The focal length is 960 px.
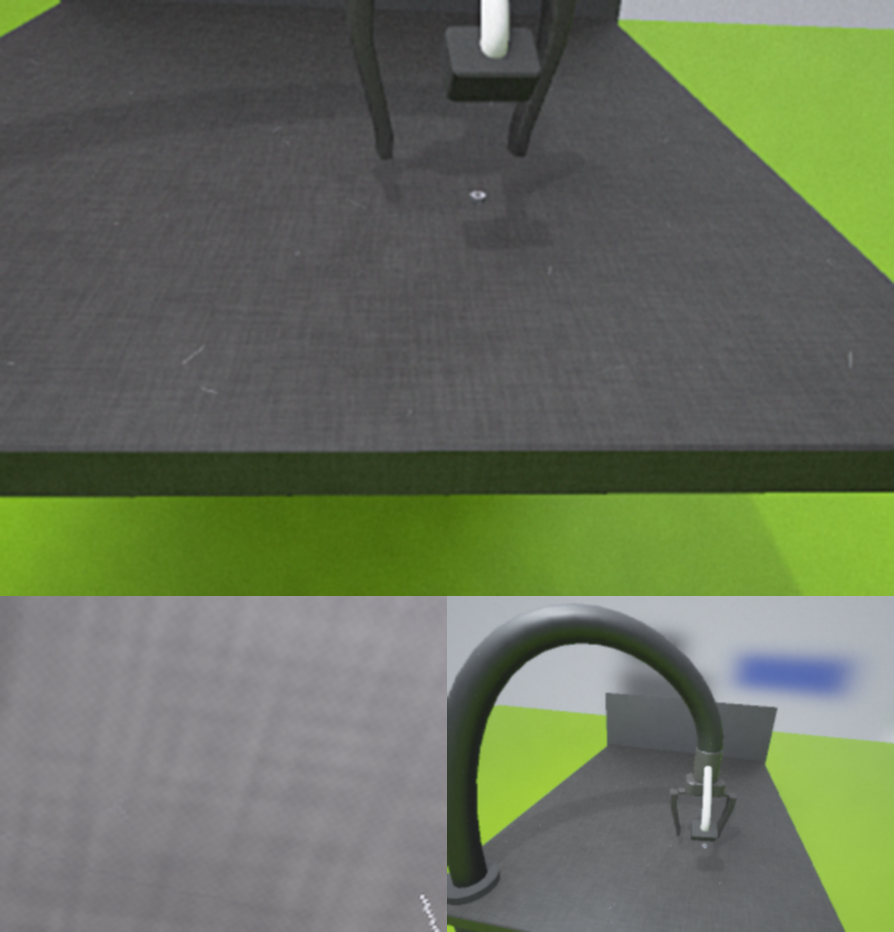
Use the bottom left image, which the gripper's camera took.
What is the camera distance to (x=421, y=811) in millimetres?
141

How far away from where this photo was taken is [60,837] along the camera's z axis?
135 millimetres

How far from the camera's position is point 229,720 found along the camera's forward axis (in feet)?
0.423

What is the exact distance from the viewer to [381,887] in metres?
0.147

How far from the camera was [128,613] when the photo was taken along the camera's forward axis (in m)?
0.119

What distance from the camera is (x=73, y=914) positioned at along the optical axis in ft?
0.465

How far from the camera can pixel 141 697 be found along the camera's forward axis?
0.412ft

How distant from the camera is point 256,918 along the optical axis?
0.482ft

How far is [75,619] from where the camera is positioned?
119 mm
